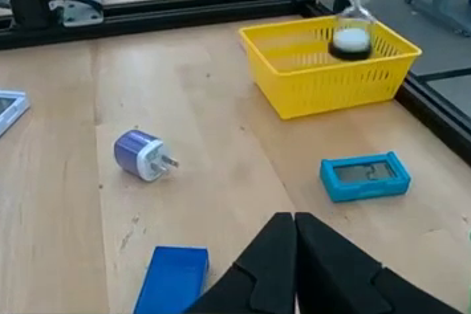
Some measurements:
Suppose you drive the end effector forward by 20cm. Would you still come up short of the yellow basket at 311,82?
yep
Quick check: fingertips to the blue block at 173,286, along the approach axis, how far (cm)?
11.4cm
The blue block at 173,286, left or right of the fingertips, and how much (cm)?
left: 5.7cm
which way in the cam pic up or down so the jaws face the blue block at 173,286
down
